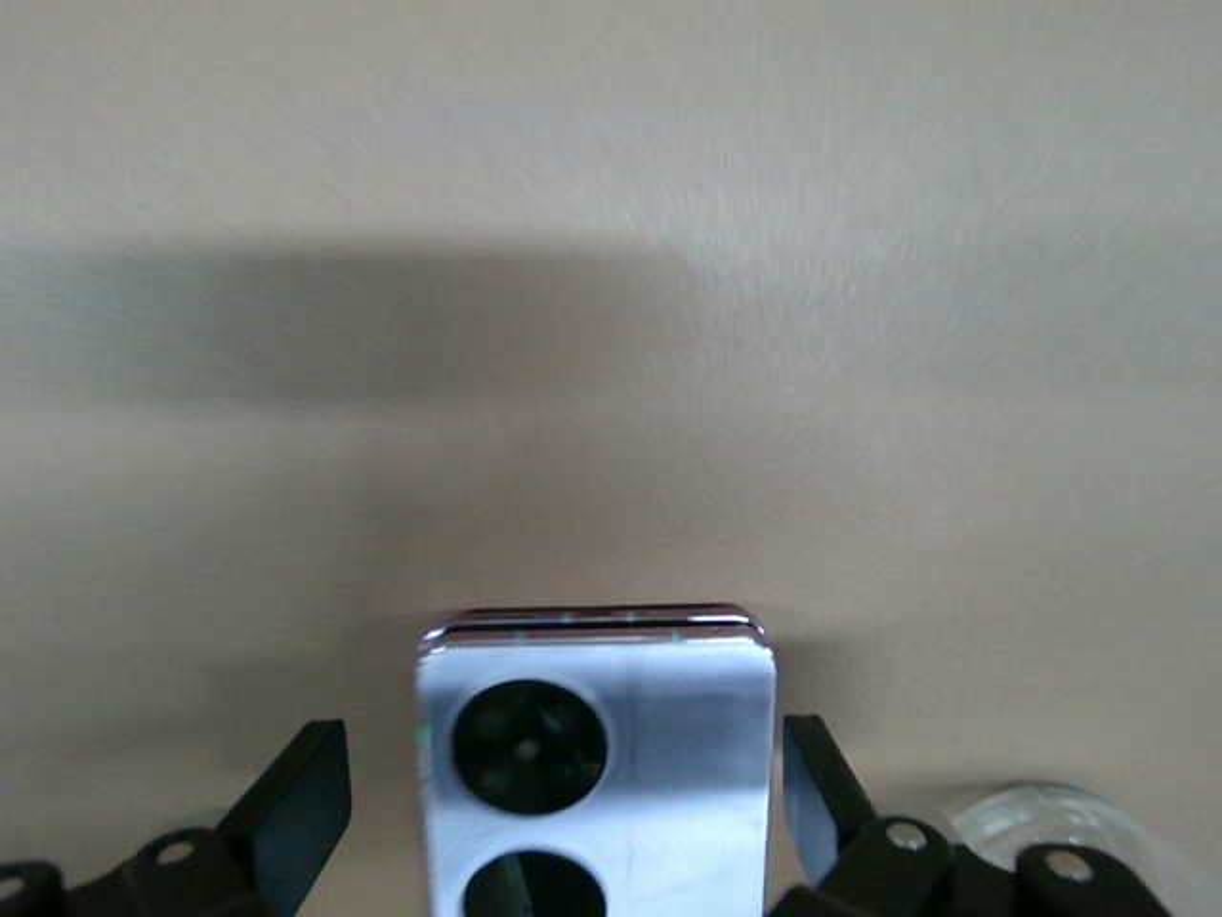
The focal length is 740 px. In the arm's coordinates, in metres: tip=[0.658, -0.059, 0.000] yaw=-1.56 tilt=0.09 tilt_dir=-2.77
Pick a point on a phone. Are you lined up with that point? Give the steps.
Phone: pixel (596, 740)
Where the gripper would land: (567, 730)
Offset right in the image: about 0.007 m
Offset up in the image: about 0.000 m
Image right, in the arm's axes = (cos(yaw), sin(yaw)) = (cos(-1.56), sin(-1.56)) = (0.011, -1.000)
Image up, in the arm's axes = (-sin(yaw), cos(yaw)) = (1.000, 0.011)
Move = offset right * image right + offset up * image up = 0.007 * (0.011, -1.000) + 0.000 * (1.000, 0.011) = (0.000, -0.007) m
Goal = tip + move = (0.658, -0.059) + (0.000, -0.007) = (0.658, -0.066) m
Length of the move = sqrt(0.000^2 + (-0.007)^2) = 0.007 m
Lined up (within 0.02 m)? 0.007 < 0.02, so yes
